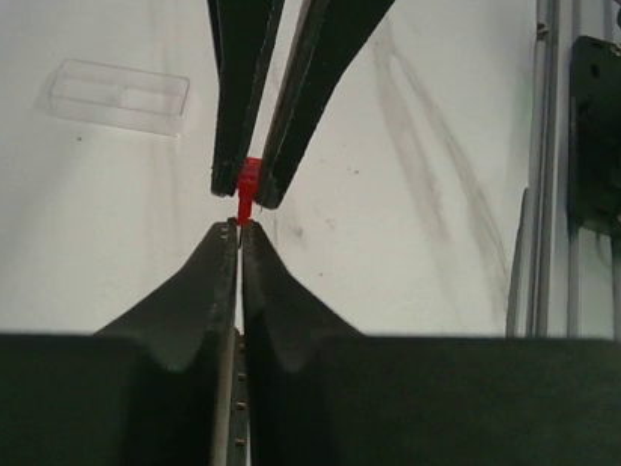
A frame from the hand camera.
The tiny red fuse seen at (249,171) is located 19 millimeters from the end effector's fingertips.
